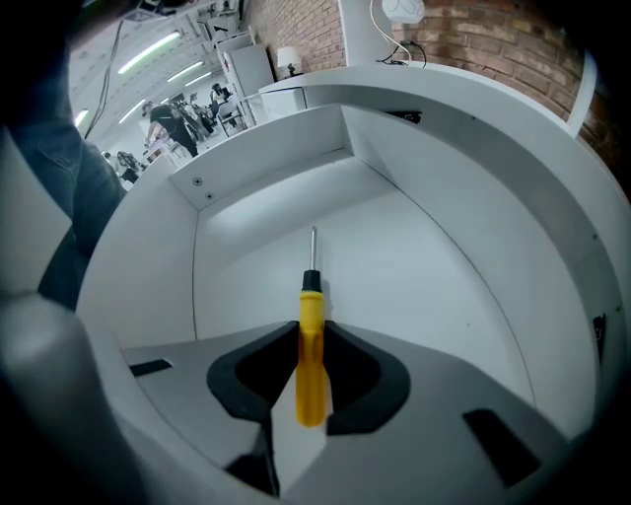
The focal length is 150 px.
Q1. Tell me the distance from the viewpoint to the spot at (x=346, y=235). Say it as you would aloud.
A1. Fifteen centimetres

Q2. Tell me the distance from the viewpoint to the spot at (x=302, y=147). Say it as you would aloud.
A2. Twenty-two centimetres

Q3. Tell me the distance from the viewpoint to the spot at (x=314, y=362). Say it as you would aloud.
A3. Ten centimetres

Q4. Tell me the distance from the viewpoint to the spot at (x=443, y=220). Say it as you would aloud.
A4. Thirteen centimetres

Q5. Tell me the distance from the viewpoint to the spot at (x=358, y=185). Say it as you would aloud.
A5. Nineteen centimetres

